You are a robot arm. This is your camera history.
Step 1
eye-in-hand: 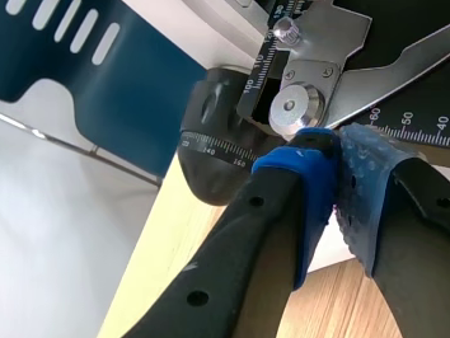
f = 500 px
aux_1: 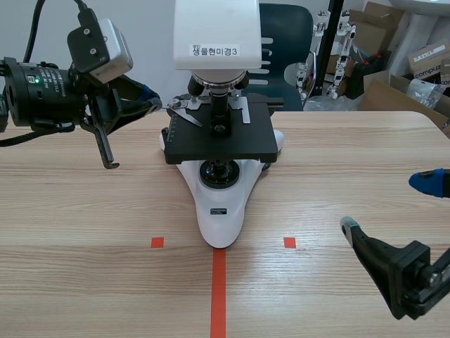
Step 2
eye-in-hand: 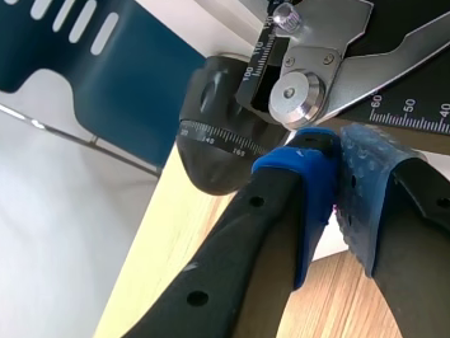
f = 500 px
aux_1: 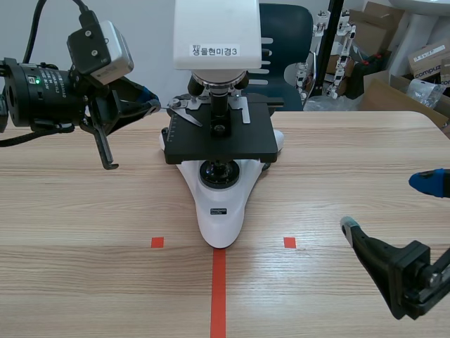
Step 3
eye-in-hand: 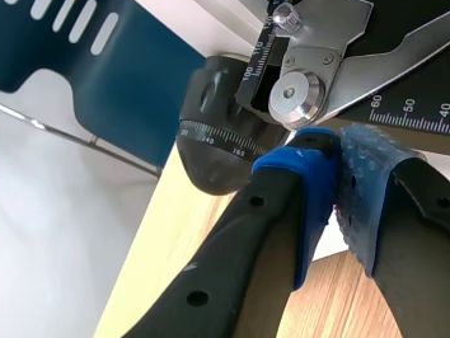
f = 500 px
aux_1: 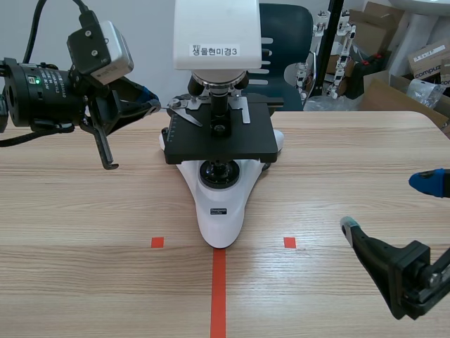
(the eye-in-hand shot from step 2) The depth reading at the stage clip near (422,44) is 12.7 cm.
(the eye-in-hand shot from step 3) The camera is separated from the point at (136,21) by 114.9 cm.
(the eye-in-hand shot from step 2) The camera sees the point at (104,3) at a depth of 118.2 cm.
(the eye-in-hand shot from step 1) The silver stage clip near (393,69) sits 13.4 cm from the camera.
